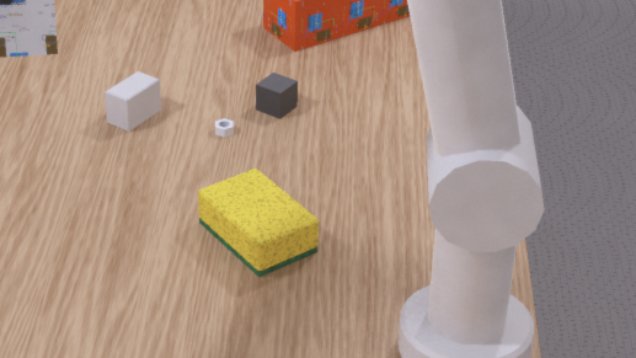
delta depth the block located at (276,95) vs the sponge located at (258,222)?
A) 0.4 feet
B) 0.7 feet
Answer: B) 0.7 feet
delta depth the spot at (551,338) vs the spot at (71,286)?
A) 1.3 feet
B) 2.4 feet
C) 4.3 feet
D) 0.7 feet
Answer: C) 4.3 feet
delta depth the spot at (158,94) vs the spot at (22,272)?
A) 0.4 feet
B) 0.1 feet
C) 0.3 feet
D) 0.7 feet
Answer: D) 0.7 feet
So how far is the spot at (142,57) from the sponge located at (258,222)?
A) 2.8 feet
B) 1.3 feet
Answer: B) 1.3 feet
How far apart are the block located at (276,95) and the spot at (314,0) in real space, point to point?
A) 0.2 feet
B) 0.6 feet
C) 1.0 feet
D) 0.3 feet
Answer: B) 0.6 feet
